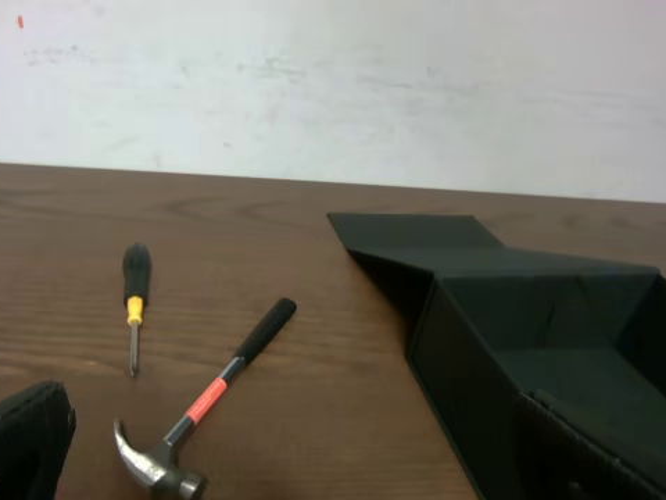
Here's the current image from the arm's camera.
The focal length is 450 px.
<question>Say which is nearer to the lens: point (423,268) or point (354,218). Use a full sentence.</question>
<answer>Looking at point (423,268) and point (354,218), the camera sits closer to point (423,268).</answer>
<question>Find the depth of point (9,107). Round it. Use a full sentence.</question>
<answer>In camera coordinates, point (9,107) has a depth of 49cm.</answer>
<question>Point (577,299) and point (638,107): which of them is farther from the lens? Use a full sentence.</question>
<answer>Depth comparison of point (577,299) and point (638,107): the farther is point (638,107).</answer>
<question>Please report the distance between the lens and point (601,256). Round it. Use a full sentence.</question>
<answer>Point (601,256) is at a depth of 57cm.</answer>
<question>How much distance separates the camera from point (421,172)? Round it. Use a full sentence.</question>
<answer>The distance between the camera and point (421,172) comes out to 65cm.</answer>
<question>Please compute the straight-line distance between point (421,172) and point (638,107). Round it. Use a full sentence.</question>
<answer>A string stretched from point (421,172) to point (638,107) would measure 33cm.</answer>
